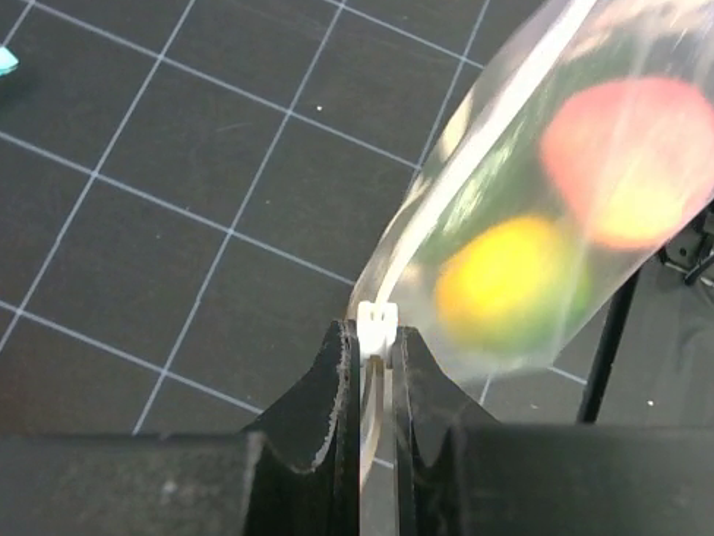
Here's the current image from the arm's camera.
Input: Could you estimate how far the spot at pixel (104, 82) is from the camera? Use a full sentence.
Output: Looking through the camera, the spot at pixel (104, 82) is about 0.442 metres away.
Input: quick check: the spot at pixel (328, 407) or the spot at pixel (340, 226) closer to cam? Use a full sentence.
Output: Depth-wise, of the spot at pixel (328, 407) and the spot at pixel (340, 226), the nearer is the spot at pixel (328, 407).
Input: Depth estimate for the spot at pixel (249, 82), please. Use a full sentence.
Output: The spot at pixel (249, 82) appears at a camera distance of 0.449 metres.
Input: Please report the distance between the lens and the spot at pixel (316, 153). Use a full sentence.
Output: In this image, the depth of the spot at pixel (316, 153) is roughly 0.442 metres.
